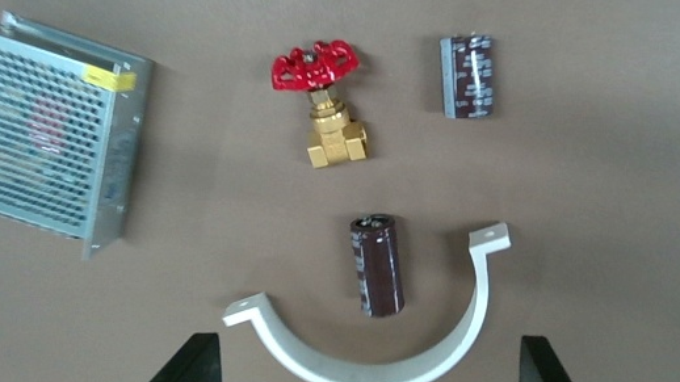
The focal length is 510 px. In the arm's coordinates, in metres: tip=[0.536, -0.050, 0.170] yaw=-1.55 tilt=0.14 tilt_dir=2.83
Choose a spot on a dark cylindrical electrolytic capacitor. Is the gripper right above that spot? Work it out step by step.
Dark cylindrical electrolytic capacitor: at (373, 231)
Where the gripper would land: (398, 205)
Error right in the picture ≈ -0.015 m
Error up in the picture ≈ -0.010 m
Picture right, in the arm's axes = (cos(yaw), sin(yaw)) = (cos(-1.55), sin(-1.55)) = (0.021, -1.000)
Picture up, in the arm's axes = (-sin(yaw), cos(yaw)) = (1.000, 0.021)
Move = error right × picture right + error up × picture up = -0.015 × (0.021, -1.000) + (-0.010) × (1.000, 0.021) = (-0.010, 0.015) m
New position = tip + move = (0.536, -0.050) + (-0.010, 0.015) = (0.526, -0.035) m
Distance to move = √((-0.010)² + 0.015²) = 0.018 m
Lined up (within 0.02 m)? 0.018 < 0.02, so yes
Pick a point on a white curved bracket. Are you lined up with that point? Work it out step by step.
White curved bracket: at (340, 376)
Where the gripper would land: (398, 205)
Error right in the picture ≈ -0.044 m
Error up in the picture ≈ -0.123 m
Picture right, in the arm's axes = (cos(yaw), sin(yaw)) = (cos(-1.55), sin(-1.55)) = (0.021, -1.000)
Picture up, in the arm's axes = (-sin(yaw), cos(yaw)) = (1.000, 0.021)
Move = error right × picture right + error up × picture up = -0.044 × (0.021, -1.000) + (-0.123) × (1.000, 0.021) = (-0.124, 0.041) m
New position = tip + move = (0.536, -0.050) + (-0.124, 0.041) = (0.412, -0.009) m
Distance to move = √((-0.124)² + 0.041²) = 0.131 m
Lined up (within 0.02 m)? 0.131 ≥ 0.02, so no
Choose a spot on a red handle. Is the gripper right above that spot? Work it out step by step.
Red handle: at (302, 70)
Where the gripper would land: (398, 205)
Error right in the picture ≈ -0.049 m
Error up in the picture ≈ 0.091 m
Picture right, in the arm's axes = (cos(yaw), sin(yaw)) = (cos(-1.55), sin(-1.55)) = (0.021, -1.000)
Picture up, in the arm's axes = (-sin(yaw), cos(yaw)) = (1.000, 0.021)
Move = error right × picture right + error up × picture up = -0.049 × (0.021, -1.000) + 0.091 × (1.000, 0.021) = (0.090, 0.051) m
New position = tip + move = (0.536, -0.050) + (0.090, 0.051) = (0.626, 0.001) m
Distance to move = √(0.090² + 0.051²) = 0.103 m
Lined up (within 0.02 m)? 0.103 ≥ 0.02, so no
